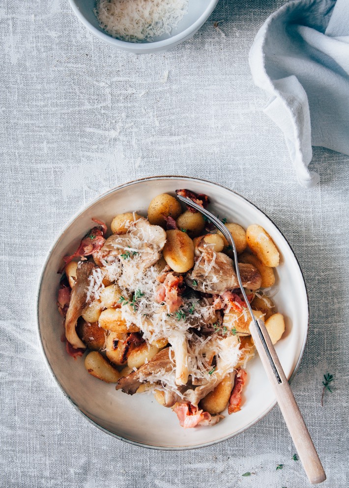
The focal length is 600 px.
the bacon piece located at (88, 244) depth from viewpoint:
45.5 cm
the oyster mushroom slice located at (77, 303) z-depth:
44.6 cm
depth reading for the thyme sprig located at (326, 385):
48.1 cm
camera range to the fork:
40.8 cm
